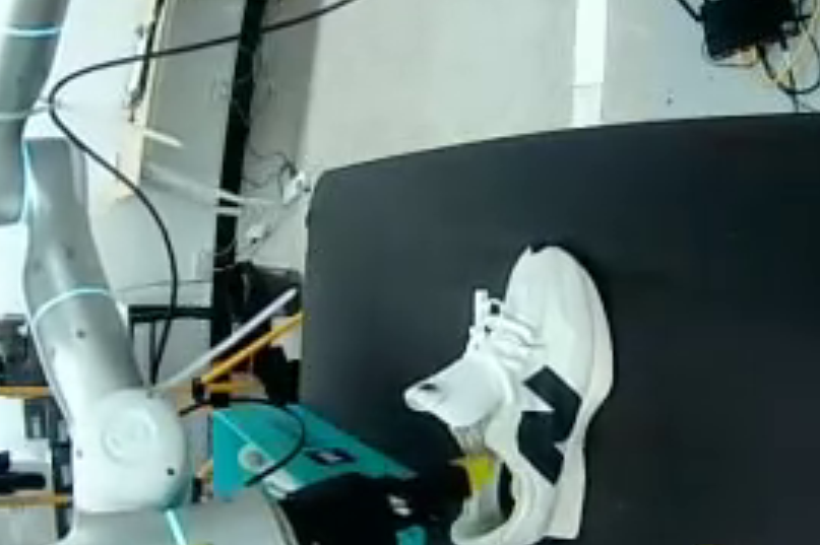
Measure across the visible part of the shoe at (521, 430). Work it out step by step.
True size ≈ 23.0 cm
Opposite edges: (492, 299), (545, 537)
Size in pixels = sqrt((545 - 492)^2 + (537 - 299)^2) = 244 px
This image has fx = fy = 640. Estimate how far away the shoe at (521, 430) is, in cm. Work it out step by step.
Depth = focal length * true size / size in pixels = 640 * 23.0 / 244 = 60.3 cm
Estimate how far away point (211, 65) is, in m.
3.347
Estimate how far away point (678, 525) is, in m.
0.516
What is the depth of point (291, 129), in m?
2.994
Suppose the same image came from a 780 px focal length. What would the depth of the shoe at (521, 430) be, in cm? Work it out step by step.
Depth = focal length * true size / size in pixels = 780 * 23.0 / 244 = 73.5 cm
